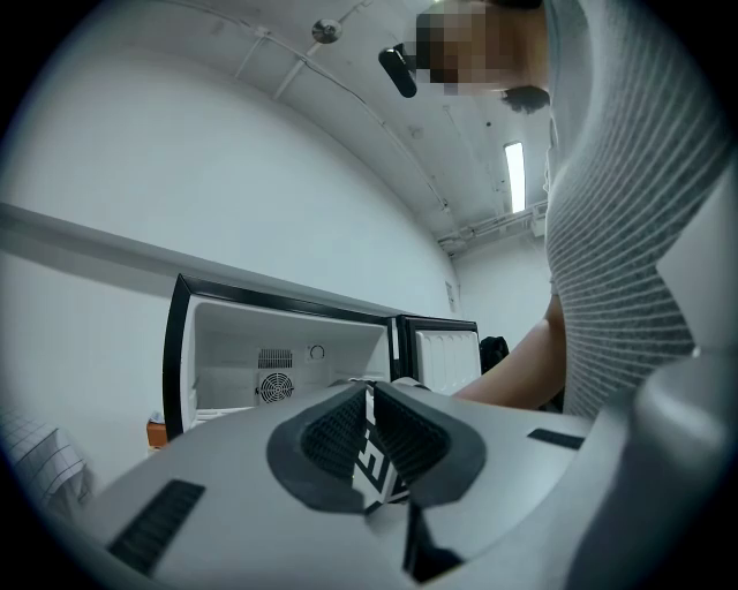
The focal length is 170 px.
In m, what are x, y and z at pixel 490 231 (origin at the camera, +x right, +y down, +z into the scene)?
(2.204, -1.145, 2.708)

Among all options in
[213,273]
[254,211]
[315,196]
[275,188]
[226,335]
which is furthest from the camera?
[315,196]

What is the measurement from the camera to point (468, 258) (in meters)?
3.351

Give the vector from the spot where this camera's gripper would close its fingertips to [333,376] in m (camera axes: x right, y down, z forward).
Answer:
(-0.117, 0.197, 0.380)

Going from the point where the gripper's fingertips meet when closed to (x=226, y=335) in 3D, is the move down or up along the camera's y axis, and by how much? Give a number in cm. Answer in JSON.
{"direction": "down", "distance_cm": 4.3}

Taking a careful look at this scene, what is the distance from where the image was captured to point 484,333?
2.859 meters

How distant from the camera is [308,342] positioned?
47.3 cm

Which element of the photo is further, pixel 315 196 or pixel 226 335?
pixel 315 196

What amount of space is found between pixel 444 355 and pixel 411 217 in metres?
2.373

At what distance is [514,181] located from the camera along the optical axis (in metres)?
1.776

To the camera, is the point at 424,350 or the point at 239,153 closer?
the point at 424,350

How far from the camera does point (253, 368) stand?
348 mm

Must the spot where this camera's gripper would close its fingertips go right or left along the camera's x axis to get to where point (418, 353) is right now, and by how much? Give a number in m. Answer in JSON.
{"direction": "right", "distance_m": 0.105}

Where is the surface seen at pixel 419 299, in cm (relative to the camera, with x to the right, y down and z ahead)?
(55.0, 6.3, 190.2)

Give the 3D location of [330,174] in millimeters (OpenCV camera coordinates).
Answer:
(-327, -983, 1251)

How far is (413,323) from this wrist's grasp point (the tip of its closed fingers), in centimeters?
31.5

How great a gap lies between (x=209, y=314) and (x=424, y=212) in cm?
283.8

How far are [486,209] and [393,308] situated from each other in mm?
2525

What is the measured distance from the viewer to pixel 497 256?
116.37 inches

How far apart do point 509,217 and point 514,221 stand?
0.437 feet

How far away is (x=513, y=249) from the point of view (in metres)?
2.755

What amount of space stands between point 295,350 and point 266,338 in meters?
0.086

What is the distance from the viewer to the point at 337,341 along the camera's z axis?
507 mm

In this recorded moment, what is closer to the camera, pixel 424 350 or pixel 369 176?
pixel 424 350

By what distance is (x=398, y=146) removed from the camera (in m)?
1.502

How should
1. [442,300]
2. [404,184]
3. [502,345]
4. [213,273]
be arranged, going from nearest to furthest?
[213,273], [502,345], [404,184], [442,300]

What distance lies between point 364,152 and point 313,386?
214.1 cm
